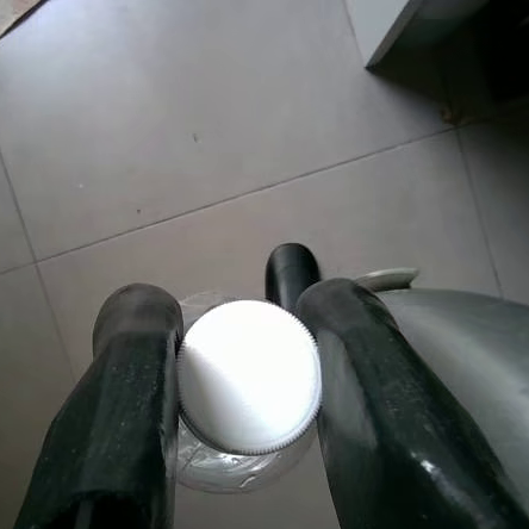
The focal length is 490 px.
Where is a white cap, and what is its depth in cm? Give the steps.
Location: (247, 362)
Edges: (249, 300), (249, 454)
Size in the image = 454 − 300 = 154 px
Actual size ≈ 2.8 cm
Depth = focal length × actual size ÷ size in the image = 490 × 2.8 ÷ 154 = 8.9 cm
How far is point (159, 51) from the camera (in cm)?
62.8
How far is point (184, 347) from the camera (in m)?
0.09
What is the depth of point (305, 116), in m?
0.62
